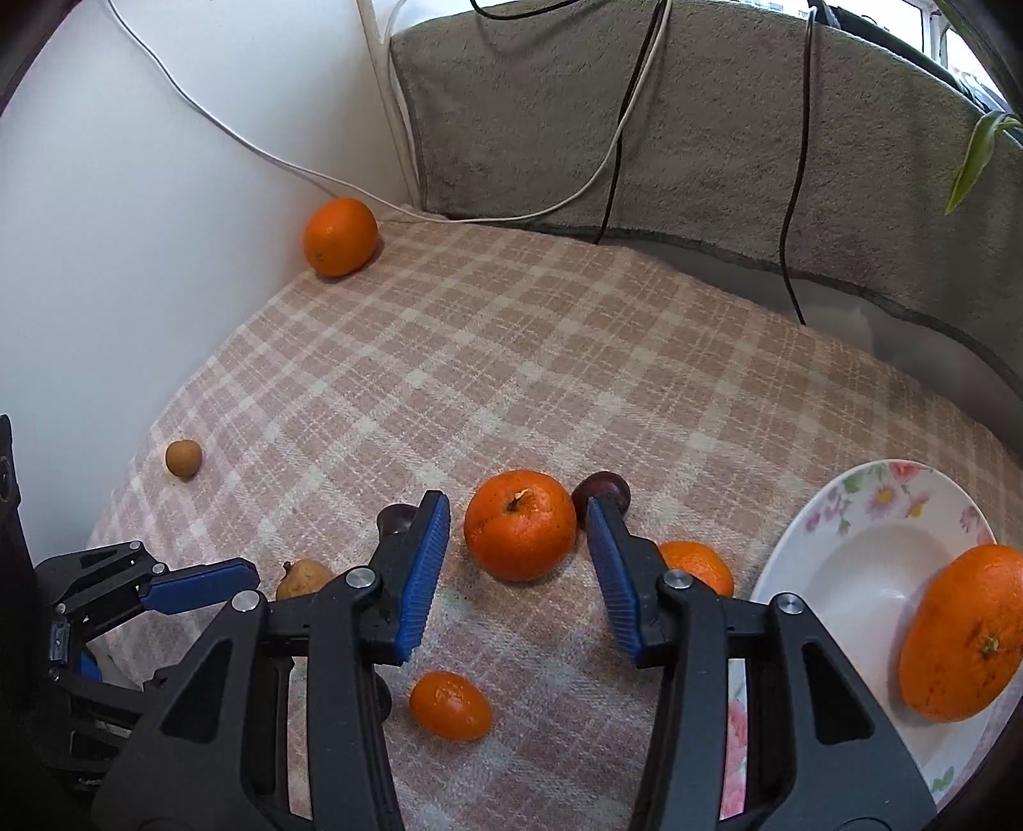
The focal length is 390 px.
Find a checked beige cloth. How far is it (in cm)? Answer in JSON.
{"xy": [474, 353], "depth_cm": 22.0}
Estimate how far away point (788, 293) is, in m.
0.211
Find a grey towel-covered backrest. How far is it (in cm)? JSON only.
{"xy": [513, 108], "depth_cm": 24.0}
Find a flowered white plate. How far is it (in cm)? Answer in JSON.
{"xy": [825, 552], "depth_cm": 10.4}
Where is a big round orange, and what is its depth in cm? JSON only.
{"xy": [520, 518], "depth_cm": 12.4}
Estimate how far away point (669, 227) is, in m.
0.245
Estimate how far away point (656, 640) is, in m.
0.063
